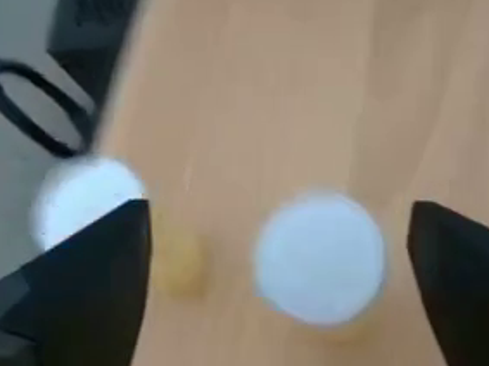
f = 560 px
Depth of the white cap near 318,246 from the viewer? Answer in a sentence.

Its depth is about 111 millimeters.

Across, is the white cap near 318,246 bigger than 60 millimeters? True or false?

False.

